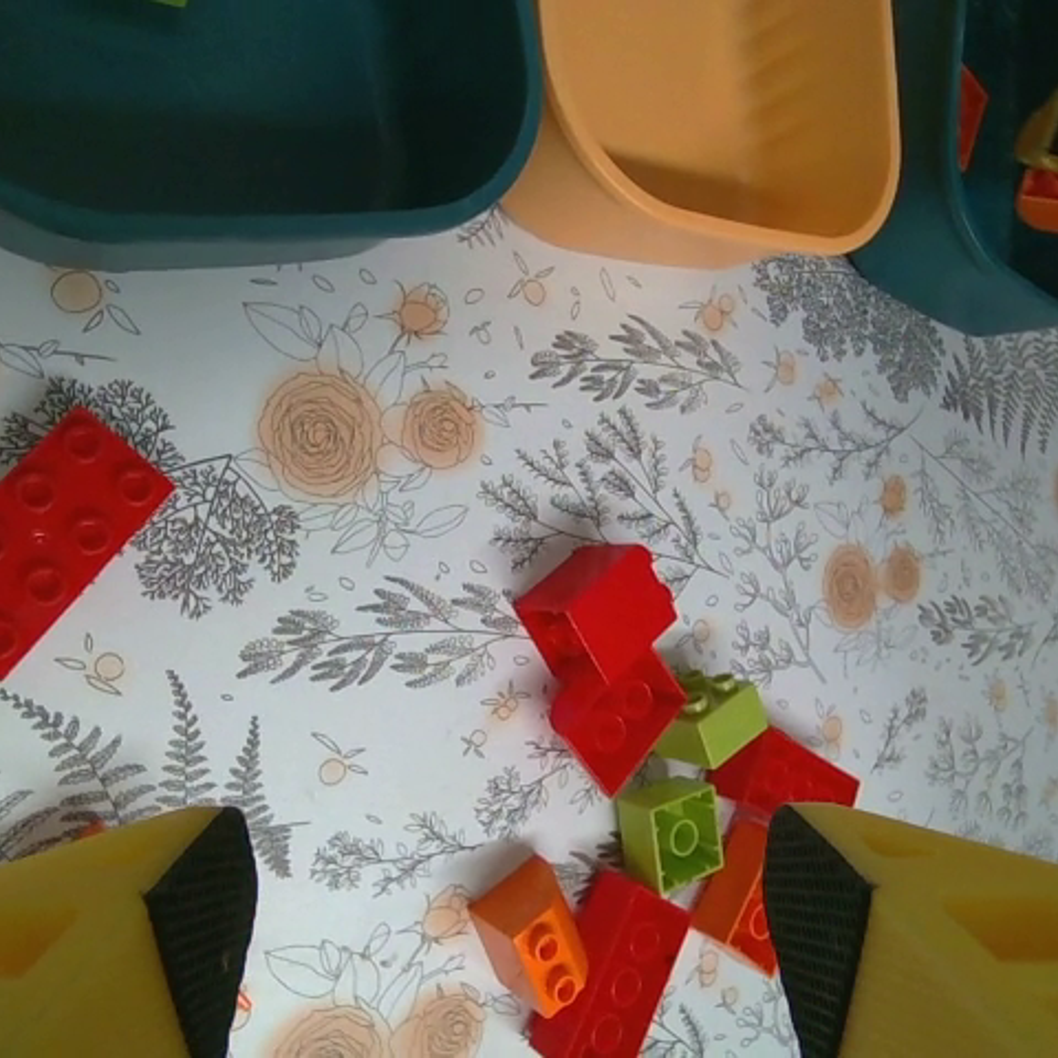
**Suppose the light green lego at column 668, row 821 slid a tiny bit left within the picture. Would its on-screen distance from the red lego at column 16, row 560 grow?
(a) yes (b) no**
b

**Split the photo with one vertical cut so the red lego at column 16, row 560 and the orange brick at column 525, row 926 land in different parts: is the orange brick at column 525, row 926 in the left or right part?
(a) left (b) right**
b

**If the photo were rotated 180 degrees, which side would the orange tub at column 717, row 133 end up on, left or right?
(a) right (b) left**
b

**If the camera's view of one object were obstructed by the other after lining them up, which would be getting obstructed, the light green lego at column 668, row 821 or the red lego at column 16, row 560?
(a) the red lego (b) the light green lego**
b

